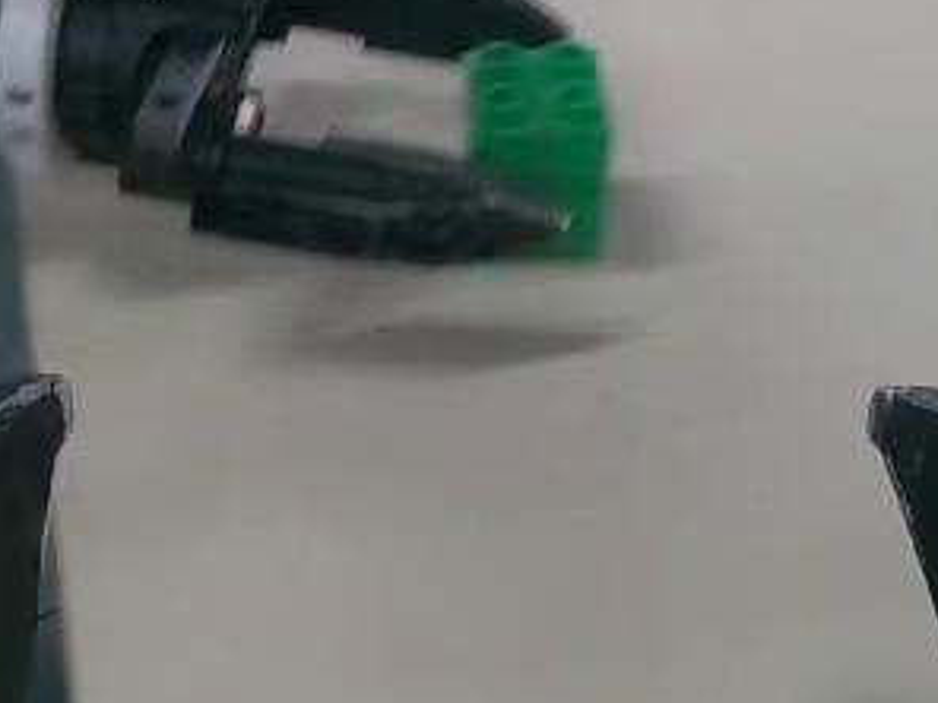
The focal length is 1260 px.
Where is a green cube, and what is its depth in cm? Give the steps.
Position in the image: (537, 140)
Edge pixels: (470, 156), (609, 147)
Size in pixels = √((609 - 470)² + (156 - 147)²) = 139 px
True size ≈ 2.9 cm
Depth = focal length · true size / size in pixels = 1260 · 2.9 / 139 = 26.3 cm
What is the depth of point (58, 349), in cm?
27.8
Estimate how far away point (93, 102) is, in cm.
26.9
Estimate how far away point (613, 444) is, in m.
0.252
